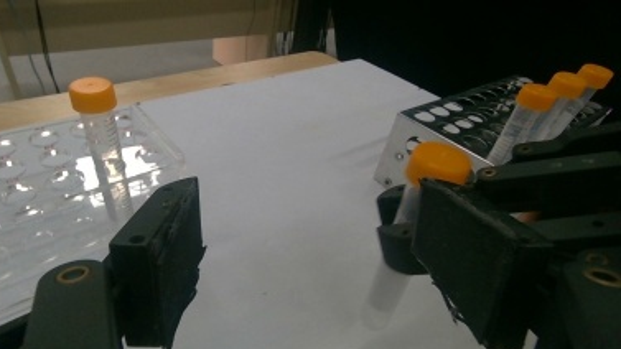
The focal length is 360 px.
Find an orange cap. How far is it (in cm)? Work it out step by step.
Location: (91, 89)
Opposite edges: (70, 95), (114, 95)
Size in pixels = 114 - 70 = 44 px
Actual size ≈ 2.0 cm
Distance = focal length * actual size / size in pixels = 360 * 2.0 / 44 = 16.4 cm
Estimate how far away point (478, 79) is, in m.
1.012
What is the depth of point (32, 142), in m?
0.221
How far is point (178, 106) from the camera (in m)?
0.420
